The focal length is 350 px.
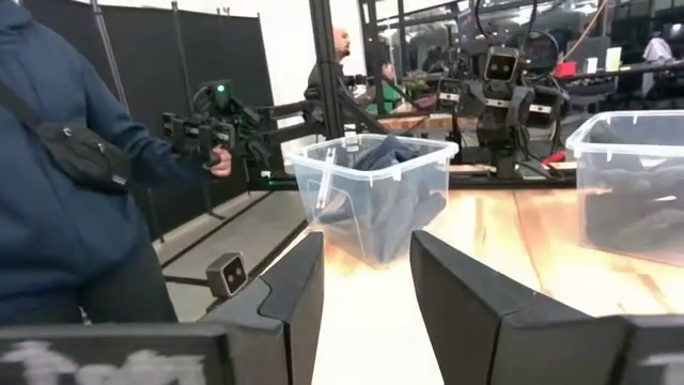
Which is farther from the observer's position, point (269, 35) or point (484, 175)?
point (269, 35)

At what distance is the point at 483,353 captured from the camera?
6.5cm

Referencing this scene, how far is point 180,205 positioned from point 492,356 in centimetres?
341.8

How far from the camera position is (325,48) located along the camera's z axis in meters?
0.75

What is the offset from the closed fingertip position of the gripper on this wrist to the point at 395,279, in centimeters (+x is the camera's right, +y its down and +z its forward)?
(6.3, 10.1, 35.4)

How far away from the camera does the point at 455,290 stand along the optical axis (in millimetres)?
76

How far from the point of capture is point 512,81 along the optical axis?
556mm

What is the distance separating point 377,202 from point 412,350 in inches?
7.75

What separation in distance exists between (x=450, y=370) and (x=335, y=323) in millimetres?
336

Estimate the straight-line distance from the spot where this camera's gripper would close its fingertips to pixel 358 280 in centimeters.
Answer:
37.7

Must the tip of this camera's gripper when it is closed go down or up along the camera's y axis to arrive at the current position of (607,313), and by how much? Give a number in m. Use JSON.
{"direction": "down", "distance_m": 0.110}

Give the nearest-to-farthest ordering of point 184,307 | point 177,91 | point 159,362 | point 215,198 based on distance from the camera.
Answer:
point 159,362 → point 184,307 → point 177,91 → point 215,198

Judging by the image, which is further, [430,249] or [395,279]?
[395,279]

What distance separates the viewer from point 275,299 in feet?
0.21

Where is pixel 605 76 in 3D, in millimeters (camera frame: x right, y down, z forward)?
(2898, -1240, 3761)

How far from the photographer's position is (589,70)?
3.86 m

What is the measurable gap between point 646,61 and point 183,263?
17.095 feet

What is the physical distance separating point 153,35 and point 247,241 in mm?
1831

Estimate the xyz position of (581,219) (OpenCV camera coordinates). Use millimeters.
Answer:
(331, 41, 473)

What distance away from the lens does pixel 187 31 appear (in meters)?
3.04

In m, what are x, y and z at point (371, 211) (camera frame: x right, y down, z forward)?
(0.042, 0.029, 0.480)

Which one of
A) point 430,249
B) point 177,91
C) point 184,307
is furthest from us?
point 177,91

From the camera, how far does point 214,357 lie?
3.5 centimetres

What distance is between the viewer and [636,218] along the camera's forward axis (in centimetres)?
42.5

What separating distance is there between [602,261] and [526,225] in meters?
0.13

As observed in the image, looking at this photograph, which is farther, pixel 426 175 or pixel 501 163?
pixel 501 163

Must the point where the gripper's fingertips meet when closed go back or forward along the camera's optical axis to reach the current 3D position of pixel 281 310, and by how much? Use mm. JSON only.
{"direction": "back", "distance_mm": 49}
